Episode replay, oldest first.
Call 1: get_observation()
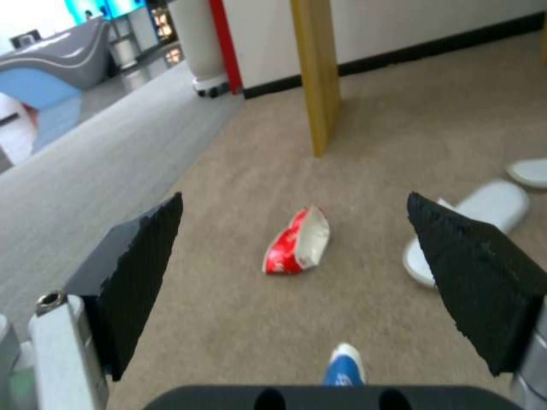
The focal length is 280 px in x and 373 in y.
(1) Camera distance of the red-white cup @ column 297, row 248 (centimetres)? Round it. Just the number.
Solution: 61
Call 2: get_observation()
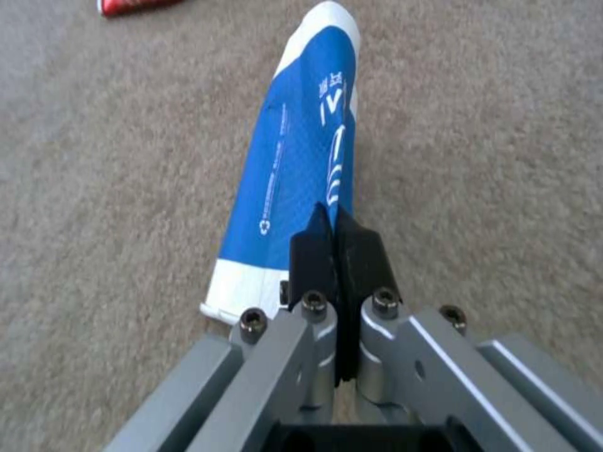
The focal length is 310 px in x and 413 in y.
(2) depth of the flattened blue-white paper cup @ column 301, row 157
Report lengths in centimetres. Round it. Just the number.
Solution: 15
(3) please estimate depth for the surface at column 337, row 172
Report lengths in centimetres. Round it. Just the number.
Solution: 13
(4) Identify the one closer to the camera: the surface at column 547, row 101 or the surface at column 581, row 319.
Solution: surface at column 581, row 319
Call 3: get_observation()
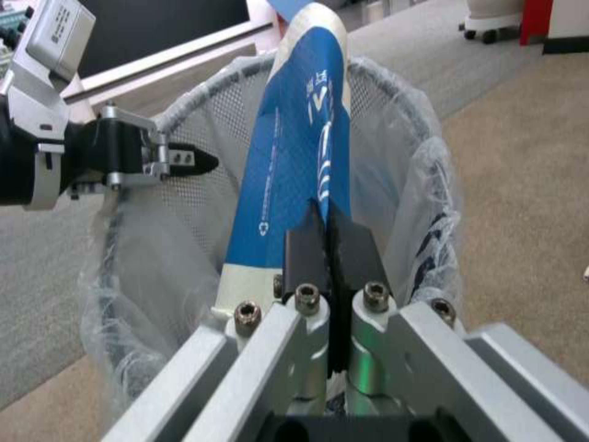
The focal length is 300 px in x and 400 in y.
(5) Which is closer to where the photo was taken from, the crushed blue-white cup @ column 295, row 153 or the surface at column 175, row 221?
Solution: crushed blue-white cup @ column 295, row 153
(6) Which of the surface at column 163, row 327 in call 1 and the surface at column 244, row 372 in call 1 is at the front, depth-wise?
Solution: surface at column 244, row 372 in call 1
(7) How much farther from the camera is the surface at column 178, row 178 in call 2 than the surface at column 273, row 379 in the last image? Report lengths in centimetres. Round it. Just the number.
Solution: 15
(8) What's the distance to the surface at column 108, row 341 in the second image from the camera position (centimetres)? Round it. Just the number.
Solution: 17
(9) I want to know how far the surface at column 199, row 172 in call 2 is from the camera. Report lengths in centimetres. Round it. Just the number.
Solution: 22
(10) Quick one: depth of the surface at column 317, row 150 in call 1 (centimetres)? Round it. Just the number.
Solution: 96
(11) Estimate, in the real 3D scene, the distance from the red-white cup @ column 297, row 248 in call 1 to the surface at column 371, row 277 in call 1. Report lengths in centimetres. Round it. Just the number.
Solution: 16
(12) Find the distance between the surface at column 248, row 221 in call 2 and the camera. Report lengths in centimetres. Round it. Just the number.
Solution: 16
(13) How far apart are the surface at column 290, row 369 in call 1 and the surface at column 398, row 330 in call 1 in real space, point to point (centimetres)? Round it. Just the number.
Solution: 18
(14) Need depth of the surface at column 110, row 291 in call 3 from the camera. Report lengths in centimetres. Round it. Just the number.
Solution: 18
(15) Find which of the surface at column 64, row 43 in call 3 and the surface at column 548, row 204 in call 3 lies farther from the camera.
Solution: surface at column 548, row 204 in call 3
